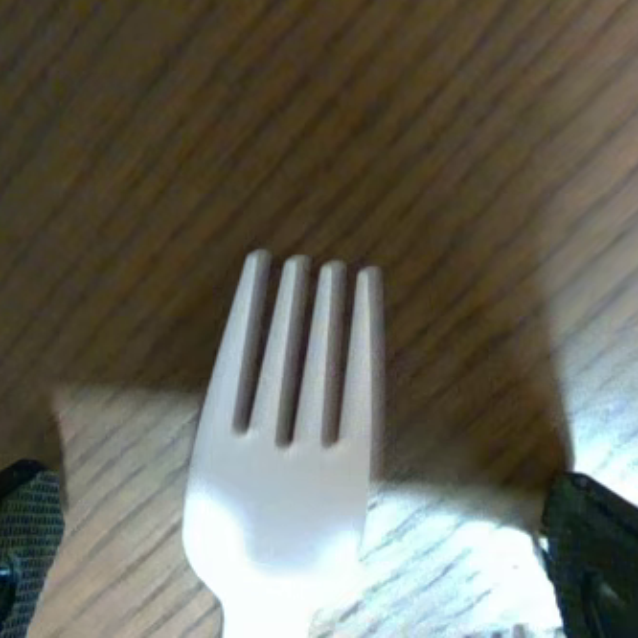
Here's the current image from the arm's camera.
Q1. How much should the hand move in the plane at right angles to the fingers to point right at the white fork, in mm? No need to be exact. Say it as you would aloud.
A1. three millimetres left; ten millimetres up

